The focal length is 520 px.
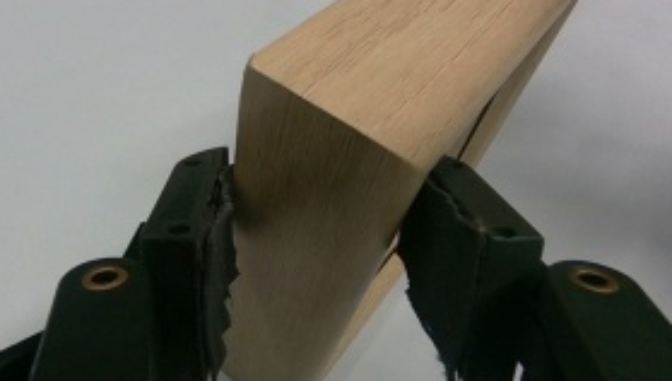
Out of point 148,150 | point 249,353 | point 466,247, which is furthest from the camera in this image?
point 148,150

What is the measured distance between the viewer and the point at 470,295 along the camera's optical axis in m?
0.076

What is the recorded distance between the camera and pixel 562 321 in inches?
2.60

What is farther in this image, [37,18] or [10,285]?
[37,18]

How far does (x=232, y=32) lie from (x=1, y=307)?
0.182 metres

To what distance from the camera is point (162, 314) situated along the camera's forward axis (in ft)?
0.241

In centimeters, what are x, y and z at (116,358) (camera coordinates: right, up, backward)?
(-2.4, -1.8, -5.4)

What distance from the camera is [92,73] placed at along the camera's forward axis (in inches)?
9.45

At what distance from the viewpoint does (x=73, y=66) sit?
0.788 ft

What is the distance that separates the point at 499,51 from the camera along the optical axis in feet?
0.303

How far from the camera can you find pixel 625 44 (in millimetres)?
352

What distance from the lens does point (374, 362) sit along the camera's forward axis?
0.594 ft

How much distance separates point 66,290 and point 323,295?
0.047 metres

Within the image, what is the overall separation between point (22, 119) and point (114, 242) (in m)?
0.079

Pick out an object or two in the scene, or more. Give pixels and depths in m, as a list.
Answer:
- wooden box (386, 116): 0.075 m

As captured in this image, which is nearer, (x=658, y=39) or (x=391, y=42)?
(x=391, y=42)

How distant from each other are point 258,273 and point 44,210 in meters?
0.127

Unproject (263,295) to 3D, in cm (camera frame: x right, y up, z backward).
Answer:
(-1.6, -2.2, -11.1)
